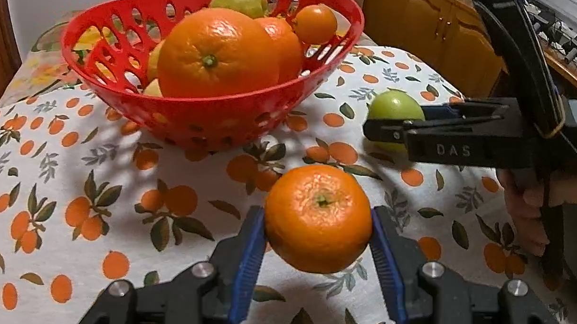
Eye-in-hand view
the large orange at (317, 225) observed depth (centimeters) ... 10.1
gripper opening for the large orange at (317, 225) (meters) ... 0.041
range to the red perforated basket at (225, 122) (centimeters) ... 16.0
